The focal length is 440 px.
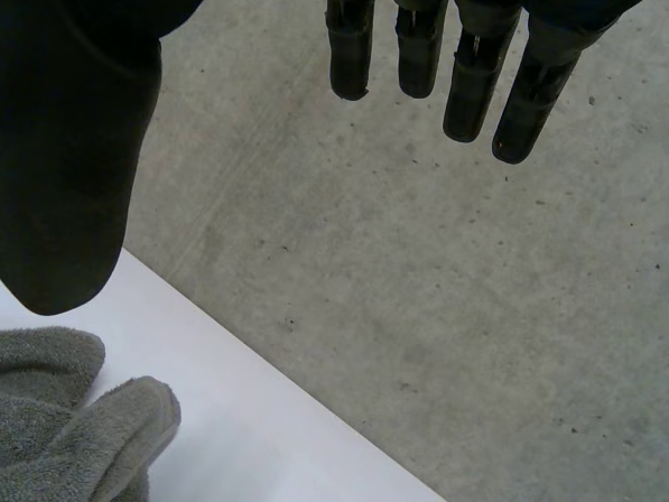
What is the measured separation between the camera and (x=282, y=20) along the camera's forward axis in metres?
0.664

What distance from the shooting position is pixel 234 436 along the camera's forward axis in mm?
517

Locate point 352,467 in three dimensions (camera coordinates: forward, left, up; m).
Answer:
(0.602, -0.025, -0.297)

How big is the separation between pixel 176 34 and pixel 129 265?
377mm

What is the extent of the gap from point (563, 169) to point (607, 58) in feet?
0.511

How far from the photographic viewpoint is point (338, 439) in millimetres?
644

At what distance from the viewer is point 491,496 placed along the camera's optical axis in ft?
2.208

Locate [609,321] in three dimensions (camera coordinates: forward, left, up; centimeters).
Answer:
(62.2, -38.8, -9.9)

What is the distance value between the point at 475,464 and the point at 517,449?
66mm

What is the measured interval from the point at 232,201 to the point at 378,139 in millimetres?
248

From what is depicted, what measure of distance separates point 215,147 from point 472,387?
1.783 ft

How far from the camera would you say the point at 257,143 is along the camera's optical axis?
689 mm

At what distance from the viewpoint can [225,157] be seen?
700 mm

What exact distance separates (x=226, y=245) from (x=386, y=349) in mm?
300

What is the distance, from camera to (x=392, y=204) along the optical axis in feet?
2.167

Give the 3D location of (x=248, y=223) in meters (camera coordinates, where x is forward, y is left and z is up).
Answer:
(0.703, 0.137, 0.044)

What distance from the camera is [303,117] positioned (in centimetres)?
67.3

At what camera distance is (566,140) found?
0.611 m
